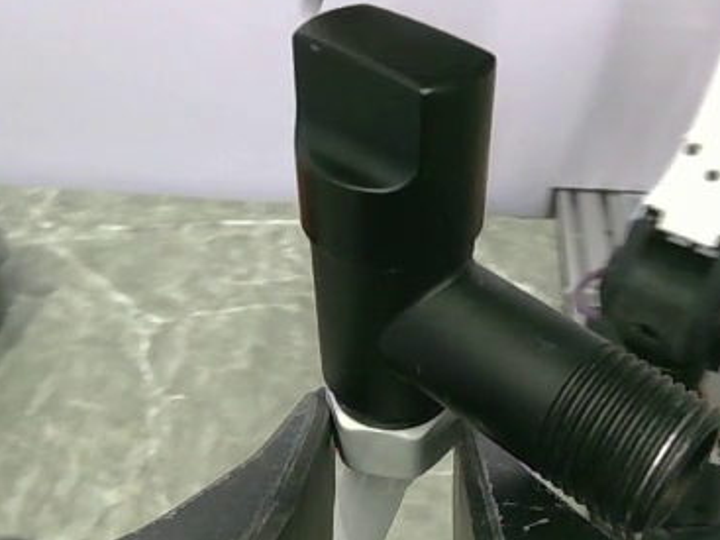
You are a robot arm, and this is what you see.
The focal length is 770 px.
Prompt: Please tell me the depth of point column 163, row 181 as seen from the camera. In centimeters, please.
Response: 81.4 centimeters

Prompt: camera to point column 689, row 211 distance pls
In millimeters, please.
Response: 414 millimeters

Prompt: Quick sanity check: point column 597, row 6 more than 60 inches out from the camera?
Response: no

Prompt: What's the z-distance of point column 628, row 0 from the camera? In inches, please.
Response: 25.3 inches

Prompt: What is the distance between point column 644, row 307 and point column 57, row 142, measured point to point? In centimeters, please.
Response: 61.5 centimeters

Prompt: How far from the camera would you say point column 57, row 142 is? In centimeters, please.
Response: 80.4 centimeters

